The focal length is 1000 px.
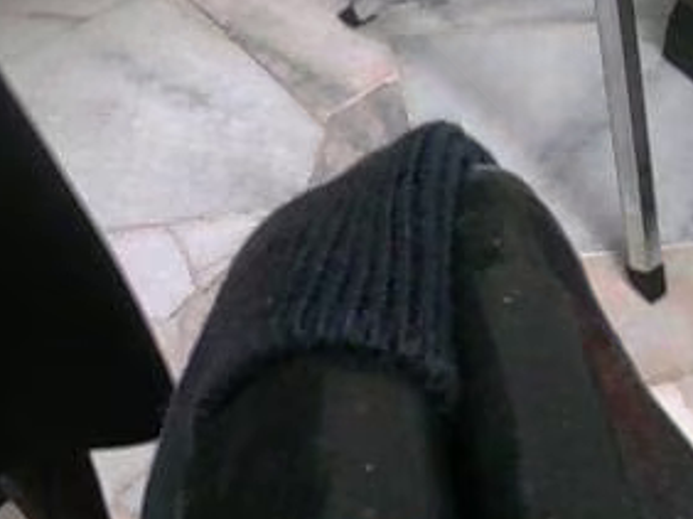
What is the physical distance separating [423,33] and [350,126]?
0.150 metres

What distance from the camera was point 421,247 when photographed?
0.239 feet

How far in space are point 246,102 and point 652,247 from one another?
0.401m

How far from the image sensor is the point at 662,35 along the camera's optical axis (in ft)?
3.494

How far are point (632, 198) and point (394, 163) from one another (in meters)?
0.796

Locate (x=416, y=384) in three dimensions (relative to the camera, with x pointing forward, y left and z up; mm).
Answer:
(63, -4, -8)

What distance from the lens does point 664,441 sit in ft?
0.220

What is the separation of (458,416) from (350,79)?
964mm

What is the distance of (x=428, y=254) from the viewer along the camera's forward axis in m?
0.072

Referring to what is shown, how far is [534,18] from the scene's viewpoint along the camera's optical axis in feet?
3.531

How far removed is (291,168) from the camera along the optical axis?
3.098 ft

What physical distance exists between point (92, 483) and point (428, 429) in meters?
0.512

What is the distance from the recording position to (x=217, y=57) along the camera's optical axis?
101.1 cm

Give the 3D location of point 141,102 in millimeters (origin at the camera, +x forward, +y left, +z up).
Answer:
(971, 202, 153)

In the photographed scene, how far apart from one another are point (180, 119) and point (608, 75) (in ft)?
1.304

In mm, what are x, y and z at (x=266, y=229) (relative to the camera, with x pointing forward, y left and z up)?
(82, 7, 2)

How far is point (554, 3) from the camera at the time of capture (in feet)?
3.577

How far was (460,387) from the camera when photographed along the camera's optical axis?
6.4 cm
